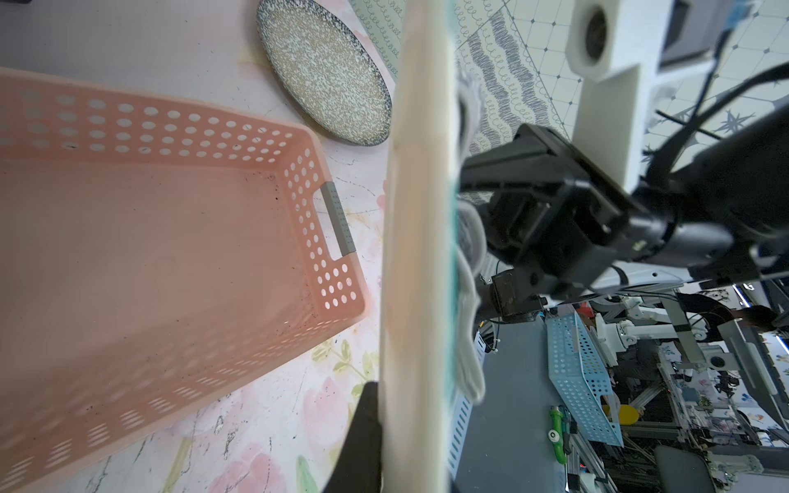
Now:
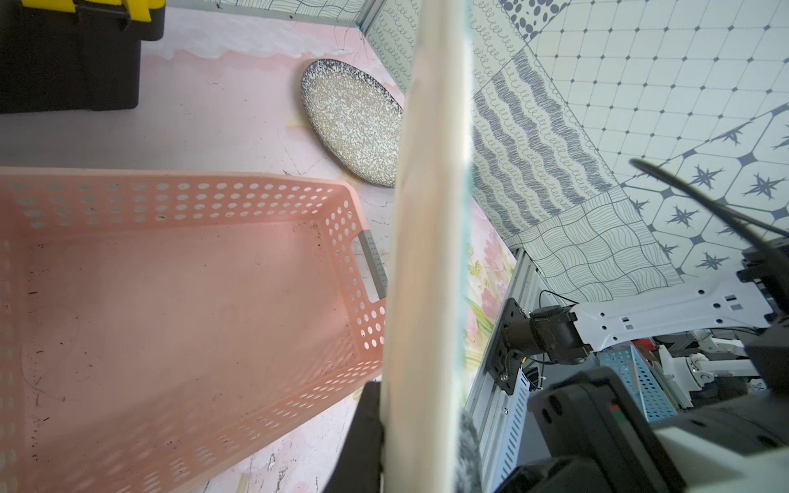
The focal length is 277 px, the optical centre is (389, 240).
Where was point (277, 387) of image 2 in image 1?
[226, 347]
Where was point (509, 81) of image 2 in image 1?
[484, 44]
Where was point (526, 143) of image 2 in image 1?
[496, 112]
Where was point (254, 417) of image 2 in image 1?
[197, 378]
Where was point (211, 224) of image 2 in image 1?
[141, 162]
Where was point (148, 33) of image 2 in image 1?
out of view
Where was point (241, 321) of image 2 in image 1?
[181, 275]
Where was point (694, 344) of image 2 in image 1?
[624, 312]
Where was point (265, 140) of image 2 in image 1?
[211, 72]
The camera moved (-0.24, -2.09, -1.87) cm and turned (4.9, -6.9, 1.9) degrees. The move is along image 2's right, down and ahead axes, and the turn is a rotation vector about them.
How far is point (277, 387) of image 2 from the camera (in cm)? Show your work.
In image 1: (226, 347)
Lens distortion: small, but non-square pixels can throw off triangulation
Depth ≈ 28.7 cm
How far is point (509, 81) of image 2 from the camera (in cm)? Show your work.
In image 1: (484, 44)
Lens distortion: small, but non-square pixels can throw off triangulation
Depth ≈ 64.9 cm
